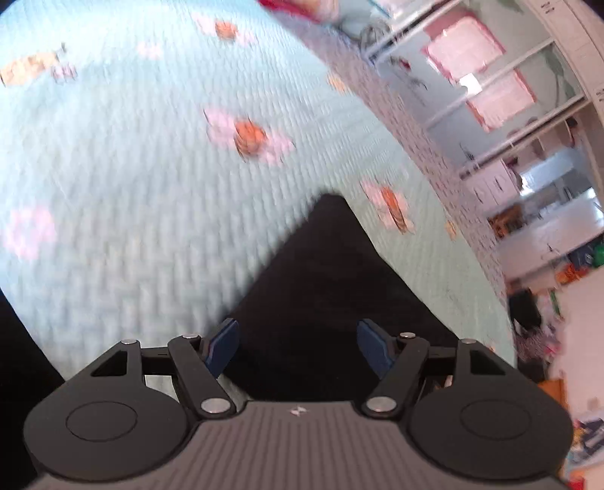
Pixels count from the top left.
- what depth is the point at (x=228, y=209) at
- 29.0 cm
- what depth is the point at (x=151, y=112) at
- 27.5 cm
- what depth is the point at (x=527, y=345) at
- 121.8 cm
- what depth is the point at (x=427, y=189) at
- 78.7 cm
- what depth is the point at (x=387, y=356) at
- 9.4 cm
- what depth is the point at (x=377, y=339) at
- 10.9 cm
